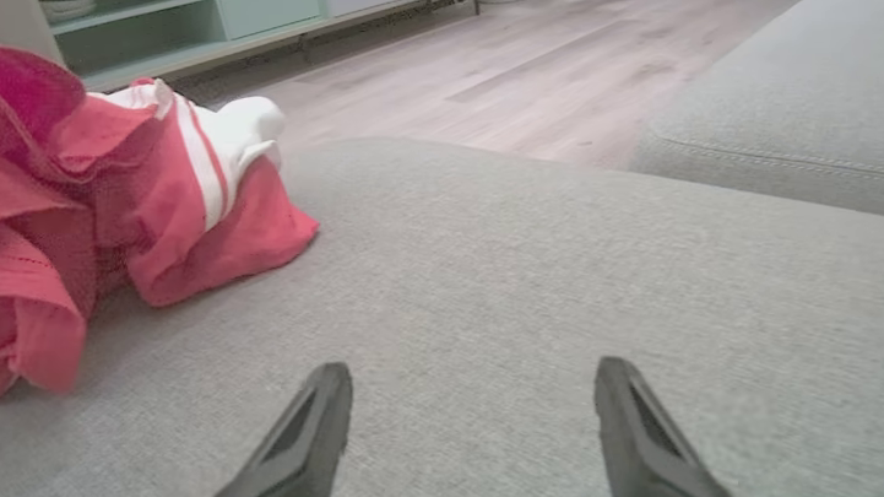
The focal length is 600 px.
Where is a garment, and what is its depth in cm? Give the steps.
Location: (30, 192)
Edges: (10, 49), (56, 390)
Span in the image = √((56 - 10)² + (390 - 49)²) = 344 px
True span ≈ 13.4 cm
Depth = focal length × true span / span in the image = 600 × 13.4 / 344 = 23.4 cm
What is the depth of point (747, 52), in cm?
65.5
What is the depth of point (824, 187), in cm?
46.0
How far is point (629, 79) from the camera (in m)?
1.851
